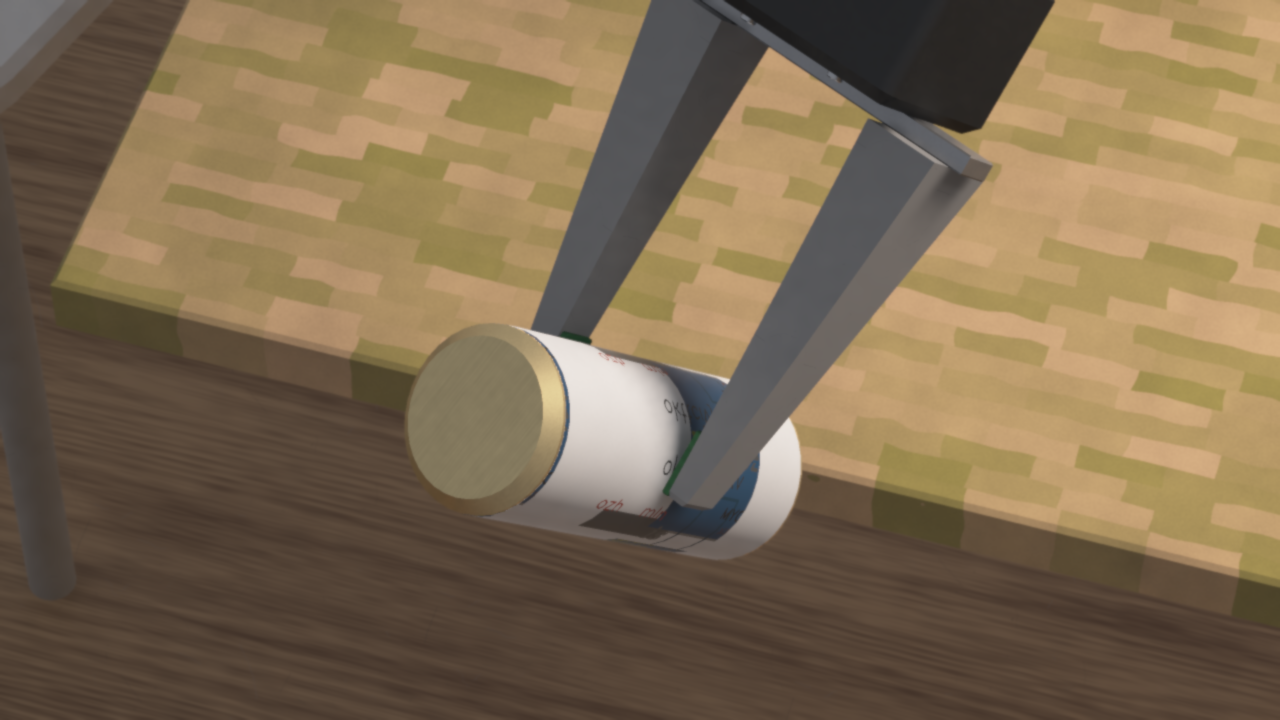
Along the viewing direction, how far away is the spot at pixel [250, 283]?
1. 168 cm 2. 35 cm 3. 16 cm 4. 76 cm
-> 1. 168 cm
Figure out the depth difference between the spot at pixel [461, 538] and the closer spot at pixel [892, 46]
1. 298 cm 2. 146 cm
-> 2. 146 cm
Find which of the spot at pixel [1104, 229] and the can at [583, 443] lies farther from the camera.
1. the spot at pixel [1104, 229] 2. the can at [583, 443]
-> 1. the spot at pixel [1104, 229]
